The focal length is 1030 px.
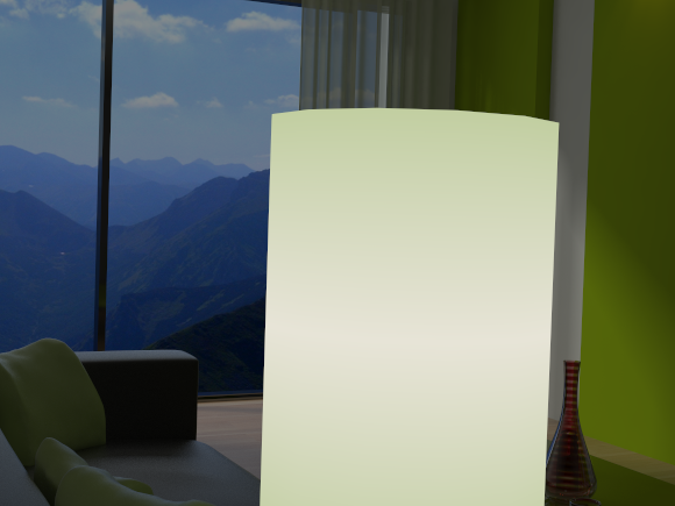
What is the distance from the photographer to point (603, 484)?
3.12 meters

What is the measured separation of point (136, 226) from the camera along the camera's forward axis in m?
12.0

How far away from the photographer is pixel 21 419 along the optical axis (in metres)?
3.03

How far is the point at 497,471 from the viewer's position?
905 millimetres

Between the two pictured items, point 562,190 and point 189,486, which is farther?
point 562,190

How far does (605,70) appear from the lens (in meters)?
5.31

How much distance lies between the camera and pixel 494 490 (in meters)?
0.90

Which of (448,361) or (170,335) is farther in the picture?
(170,335)

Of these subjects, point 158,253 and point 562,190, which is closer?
point 562,190

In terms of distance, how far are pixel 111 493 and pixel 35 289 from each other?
1043 centimetres

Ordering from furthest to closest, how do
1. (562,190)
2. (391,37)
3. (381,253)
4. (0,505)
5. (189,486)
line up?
(391,37), (562,190), (189,486), (0,505), (381,253)

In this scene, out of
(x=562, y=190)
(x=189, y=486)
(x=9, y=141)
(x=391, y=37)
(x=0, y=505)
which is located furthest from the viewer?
(x=9, y=141)

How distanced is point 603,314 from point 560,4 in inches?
71.6

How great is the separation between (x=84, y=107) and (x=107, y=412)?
8829mm

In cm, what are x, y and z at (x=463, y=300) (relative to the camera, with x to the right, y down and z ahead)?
(11, 4, 88)

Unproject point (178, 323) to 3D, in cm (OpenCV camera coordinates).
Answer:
(-186, 83, 1216)

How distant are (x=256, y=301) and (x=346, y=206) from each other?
11398 millimetres

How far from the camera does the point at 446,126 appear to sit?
87 cm

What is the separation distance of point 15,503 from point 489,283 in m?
1.22

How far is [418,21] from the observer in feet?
21.0

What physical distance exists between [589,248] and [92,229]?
767cm

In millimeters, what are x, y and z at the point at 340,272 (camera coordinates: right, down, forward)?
(3, 17, 894)

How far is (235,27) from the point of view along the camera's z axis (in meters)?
12.1
